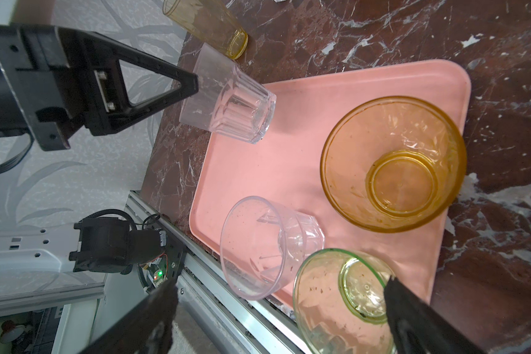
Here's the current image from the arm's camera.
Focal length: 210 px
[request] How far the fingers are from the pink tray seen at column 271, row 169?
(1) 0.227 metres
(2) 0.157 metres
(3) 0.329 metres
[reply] (1)
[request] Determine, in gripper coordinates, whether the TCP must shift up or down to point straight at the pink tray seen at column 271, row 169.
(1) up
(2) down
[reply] (2)
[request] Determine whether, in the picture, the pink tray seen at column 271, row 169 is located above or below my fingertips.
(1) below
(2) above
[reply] (2)
